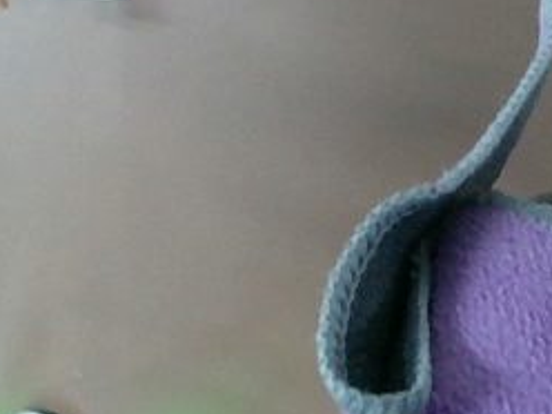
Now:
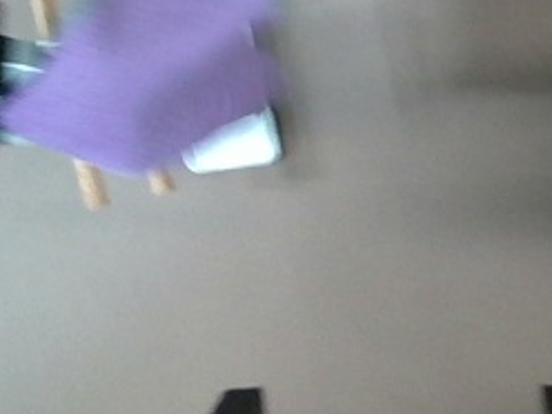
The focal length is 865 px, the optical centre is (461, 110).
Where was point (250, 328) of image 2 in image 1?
[73, 154]
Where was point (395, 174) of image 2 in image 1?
[228, 34]
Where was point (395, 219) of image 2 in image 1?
[222, 76]
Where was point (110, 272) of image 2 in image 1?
out of view
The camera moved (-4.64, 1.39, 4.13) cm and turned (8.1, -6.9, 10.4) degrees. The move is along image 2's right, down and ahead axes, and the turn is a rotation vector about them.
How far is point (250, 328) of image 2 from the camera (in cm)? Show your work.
In image 1: (73, 154)
Lens distortion: small
With the camera's turn undone = (73, 154) rotated by (-8.1, 6.9, -10.4) degrees = (209, 332)
Parallax in x = 209 - 250 = -41 px
Pixels from centre = 209 - 461 = -252 px
Depth = (focal length * move right - pixels from centre * move ahead) / parallax = (865 * (-4.64) - (-252) * 4.13) / (-41) = (-4013.6 - (-1040.76)) / (-41) = -2972.84 / (-41) = 72.5 cm
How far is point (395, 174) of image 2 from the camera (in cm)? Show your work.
In image 1: (228, 34)
Lens distortion: small
With the camera's turn undone = (228, 34) rotated by (-8.1, 6.9, -10.4) degrees = (338, 189)
Parallax in x = 338 - 395 = -57 px
Pixels from centre = 338 - 461 = -123 px
Depth = (focal length * move right - pixels from centre * move ahead) / parallax = (865 * (-4.64) - (-123) * 4.13) / (-57) = (-4013.6 - (-507.99)) / (-57) = -3505.61 / (-57) = 61.5 cm
